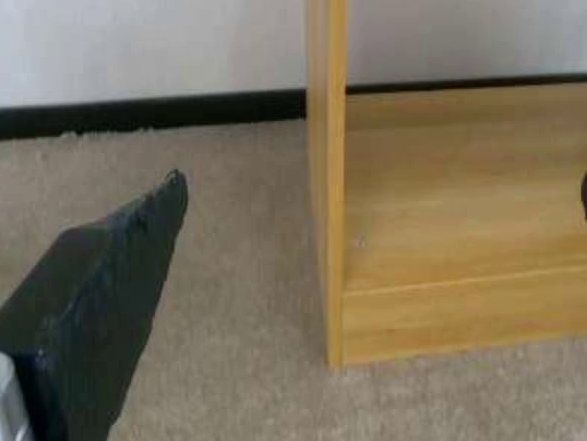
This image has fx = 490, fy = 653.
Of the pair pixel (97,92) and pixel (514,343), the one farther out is pixel (97,92).
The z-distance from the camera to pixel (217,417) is 56.3 cm.
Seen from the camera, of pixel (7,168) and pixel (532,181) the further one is pixel (7,168).
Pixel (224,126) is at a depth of 97.4 cm.
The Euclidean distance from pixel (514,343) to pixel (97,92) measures 79.9 cm.
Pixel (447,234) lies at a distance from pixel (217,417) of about 31.9 cm.
